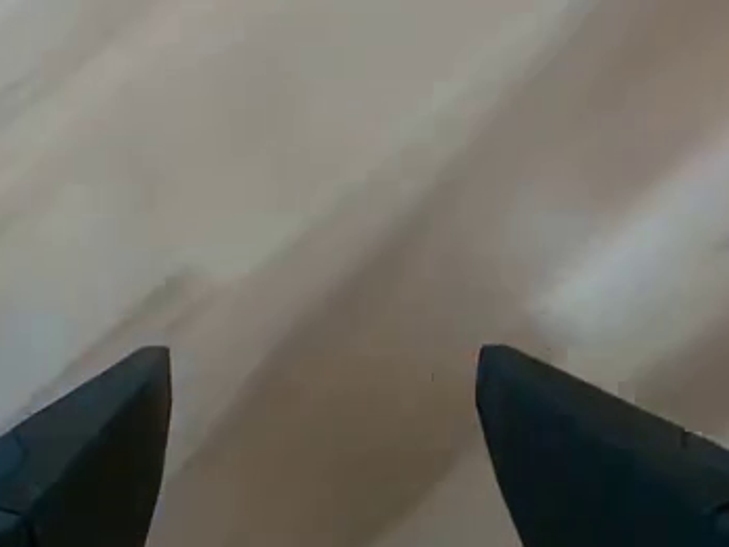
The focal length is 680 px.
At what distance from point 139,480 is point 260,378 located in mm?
54

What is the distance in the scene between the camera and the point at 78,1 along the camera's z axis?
5.90 inches

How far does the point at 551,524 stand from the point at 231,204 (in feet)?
0.29

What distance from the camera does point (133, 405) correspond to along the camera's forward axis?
3.19 inches

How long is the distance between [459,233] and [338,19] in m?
0.06

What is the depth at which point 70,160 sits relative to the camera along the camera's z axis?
14.3 cm

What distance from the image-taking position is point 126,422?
0.08 m

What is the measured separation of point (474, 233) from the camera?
0.15 metres

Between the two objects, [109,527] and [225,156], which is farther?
[225,156]

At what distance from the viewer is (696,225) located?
15.1cm

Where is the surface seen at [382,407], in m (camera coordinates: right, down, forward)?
(0.003, 0.027, 0.140)

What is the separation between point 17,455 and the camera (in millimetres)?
64

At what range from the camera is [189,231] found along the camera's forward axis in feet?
0.47

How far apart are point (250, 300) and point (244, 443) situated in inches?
1.15

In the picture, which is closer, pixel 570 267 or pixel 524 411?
pixel 524 411

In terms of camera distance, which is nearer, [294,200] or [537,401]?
[537,401]

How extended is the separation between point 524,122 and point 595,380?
0.06 m

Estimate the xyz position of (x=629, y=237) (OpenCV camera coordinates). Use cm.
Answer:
(5.4, -0.7, 15.0)

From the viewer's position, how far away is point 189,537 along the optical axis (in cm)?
13.3

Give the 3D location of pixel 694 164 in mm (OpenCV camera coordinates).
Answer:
(69, -23, 154)

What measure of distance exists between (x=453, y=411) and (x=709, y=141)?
80 mm
